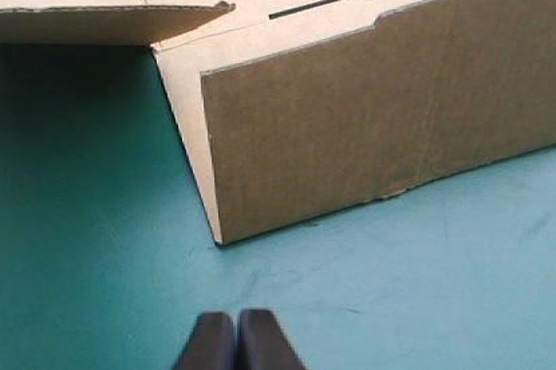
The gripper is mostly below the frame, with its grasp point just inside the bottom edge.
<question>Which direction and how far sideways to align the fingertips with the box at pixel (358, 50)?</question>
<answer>3.9 centimeters to the right</answer>
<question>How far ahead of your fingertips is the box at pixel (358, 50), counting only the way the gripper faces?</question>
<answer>10.6 centimeters</answer>
